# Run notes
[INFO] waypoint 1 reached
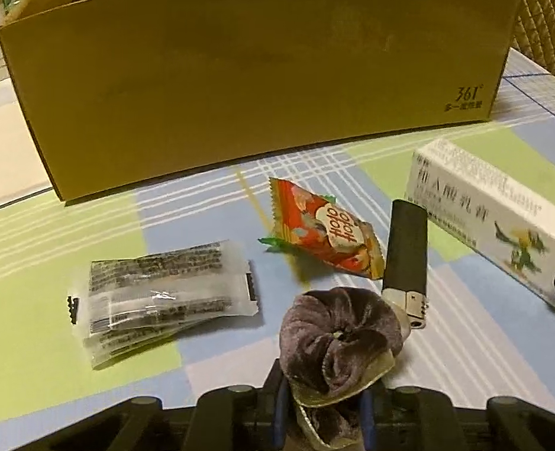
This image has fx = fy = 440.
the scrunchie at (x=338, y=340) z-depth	13.3 cm
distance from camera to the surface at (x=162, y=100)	24.8 cm
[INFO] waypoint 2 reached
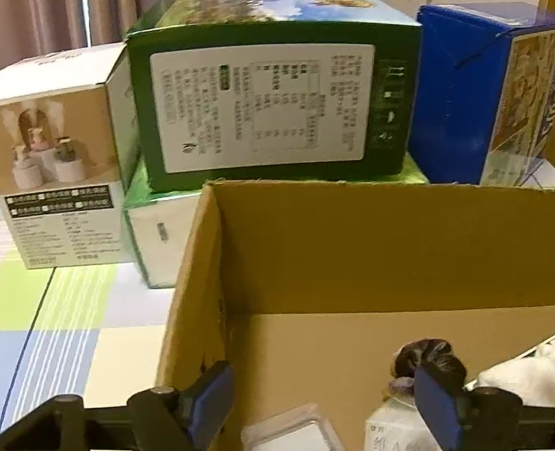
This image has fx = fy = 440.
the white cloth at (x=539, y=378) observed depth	20.3 cm
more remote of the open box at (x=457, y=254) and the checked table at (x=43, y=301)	the checked table
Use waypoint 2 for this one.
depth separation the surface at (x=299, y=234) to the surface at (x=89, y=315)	5.8 cm
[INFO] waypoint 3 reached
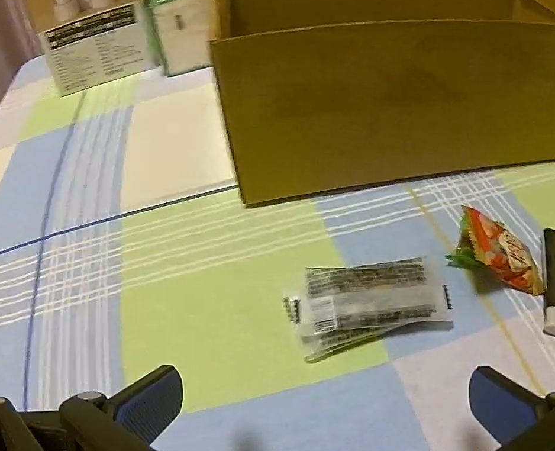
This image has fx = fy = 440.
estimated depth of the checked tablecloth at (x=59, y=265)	30.7 cm
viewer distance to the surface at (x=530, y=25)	22.9 cm
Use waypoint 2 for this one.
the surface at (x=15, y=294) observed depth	38.3 cm
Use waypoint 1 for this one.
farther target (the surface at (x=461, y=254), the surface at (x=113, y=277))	the surface at (x=461, y=254)
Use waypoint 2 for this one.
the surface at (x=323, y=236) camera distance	30.8 cm
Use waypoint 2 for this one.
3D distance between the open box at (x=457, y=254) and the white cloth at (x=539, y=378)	12.9 cm
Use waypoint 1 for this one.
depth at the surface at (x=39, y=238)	25.7 cm
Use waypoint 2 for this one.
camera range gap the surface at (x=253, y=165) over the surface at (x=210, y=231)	6.3 cm
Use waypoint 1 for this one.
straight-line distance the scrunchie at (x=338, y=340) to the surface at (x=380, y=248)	11.3 cm
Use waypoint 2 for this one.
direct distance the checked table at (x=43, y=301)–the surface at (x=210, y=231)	22.5 cm
